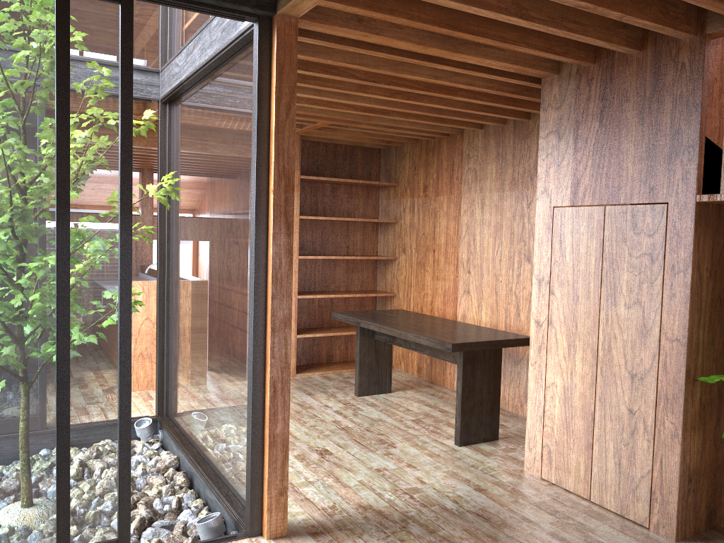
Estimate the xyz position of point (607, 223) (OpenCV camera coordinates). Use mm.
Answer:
(1203, -266, 3203)

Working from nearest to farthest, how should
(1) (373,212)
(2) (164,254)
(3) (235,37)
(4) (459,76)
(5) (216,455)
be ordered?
(3) (235,37)
(5) (216,455)
(4) (459,76)
(2) (164,254)
(1) (373,212)

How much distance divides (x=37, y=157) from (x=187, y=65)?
169 cm

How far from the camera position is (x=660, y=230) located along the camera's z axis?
2.95 m

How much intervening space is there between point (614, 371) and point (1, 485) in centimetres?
274

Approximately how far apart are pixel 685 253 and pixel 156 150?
4.71m

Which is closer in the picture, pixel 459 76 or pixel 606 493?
pixel 606 493

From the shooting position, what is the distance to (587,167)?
3.31m

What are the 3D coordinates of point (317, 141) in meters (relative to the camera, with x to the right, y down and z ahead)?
(-0.54, -1.33, 6.26)

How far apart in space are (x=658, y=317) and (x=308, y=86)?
2440mm

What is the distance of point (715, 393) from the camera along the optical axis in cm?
297

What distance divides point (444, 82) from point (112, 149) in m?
2.05

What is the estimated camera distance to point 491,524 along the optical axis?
3007 millimetres

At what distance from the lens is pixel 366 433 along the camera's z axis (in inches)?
171

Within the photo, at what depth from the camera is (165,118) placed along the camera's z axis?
4451 mm

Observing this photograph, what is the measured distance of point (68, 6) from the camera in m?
2.28

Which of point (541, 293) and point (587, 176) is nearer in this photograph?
point (587, 176)

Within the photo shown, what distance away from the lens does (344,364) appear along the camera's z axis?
6537 millimetres

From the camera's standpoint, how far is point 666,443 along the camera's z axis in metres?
2.92

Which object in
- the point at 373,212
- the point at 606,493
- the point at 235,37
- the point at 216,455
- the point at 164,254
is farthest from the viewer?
the point at 373,212

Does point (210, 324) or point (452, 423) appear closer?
point (210, 324)

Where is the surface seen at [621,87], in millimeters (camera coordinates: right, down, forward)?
(1242, -937, 3129)

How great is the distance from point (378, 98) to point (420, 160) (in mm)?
1717
